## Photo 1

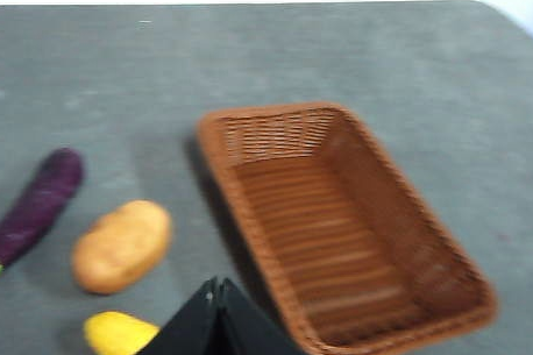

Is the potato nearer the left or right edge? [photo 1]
Left
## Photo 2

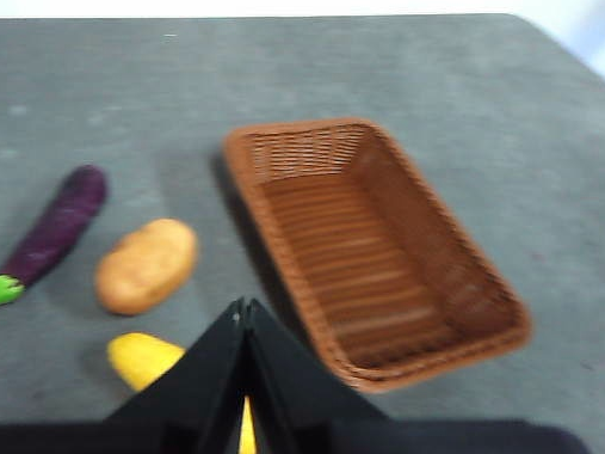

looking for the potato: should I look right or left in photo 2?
Left
